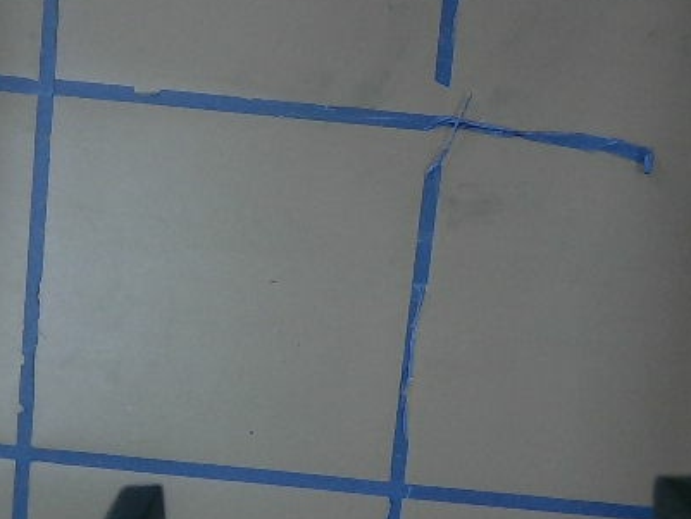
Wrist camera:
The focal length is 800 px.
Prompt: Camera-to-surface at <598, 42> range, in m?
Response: ~0.488 m.

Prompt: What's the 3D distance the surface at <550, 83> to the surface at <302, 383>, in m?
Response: ~0.248 m.

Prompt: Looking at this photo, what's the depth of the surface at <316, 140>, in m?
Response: ~0.500 m.

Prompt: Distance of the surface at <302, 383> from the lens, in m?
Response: ~0.526 m.

